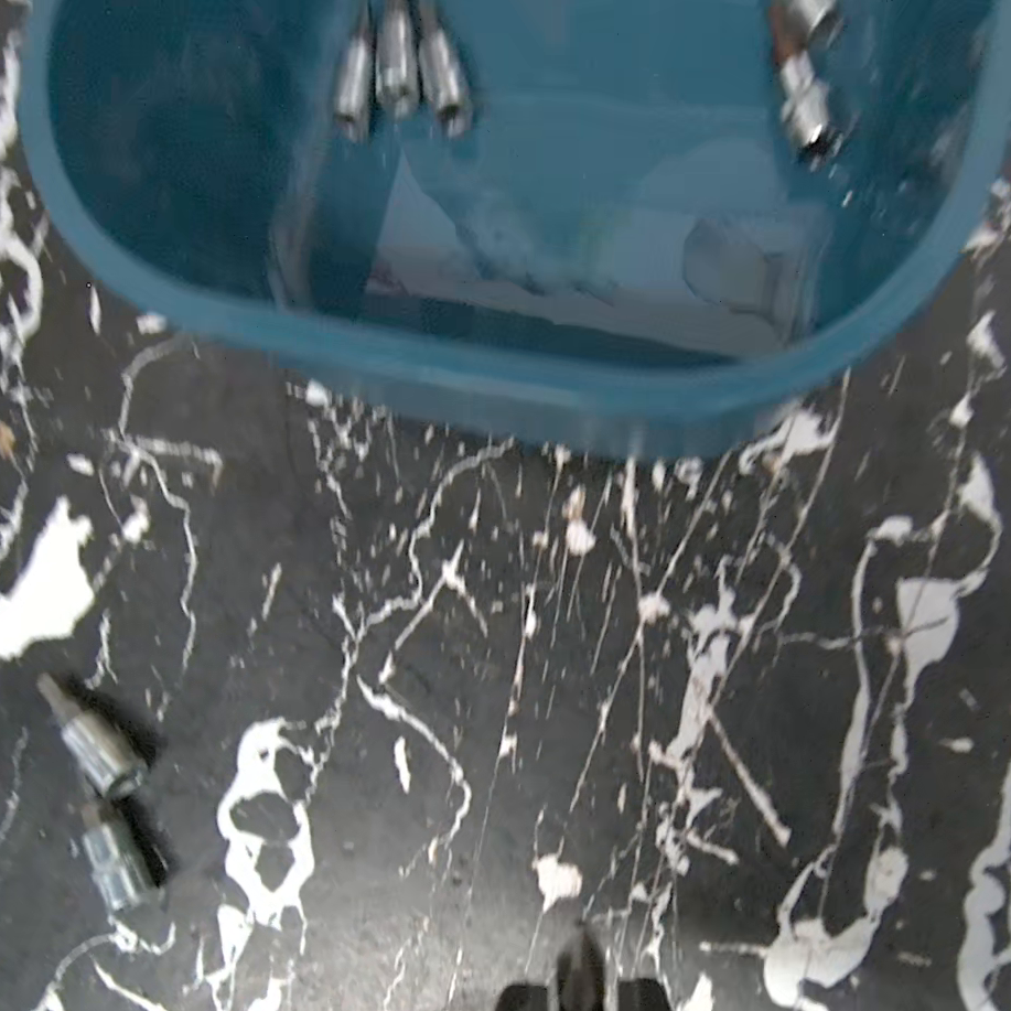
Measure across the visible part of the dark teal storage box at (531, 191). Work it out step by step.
Actual size ≈ 15.3 cm
Opposite edges: (40, 191), (987, 191)
Apparent size = 987 − 40 = 947 px
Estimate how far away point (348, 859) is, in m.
0.174
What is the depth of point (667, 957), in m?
0.164
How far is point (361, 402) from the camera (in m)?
0.187
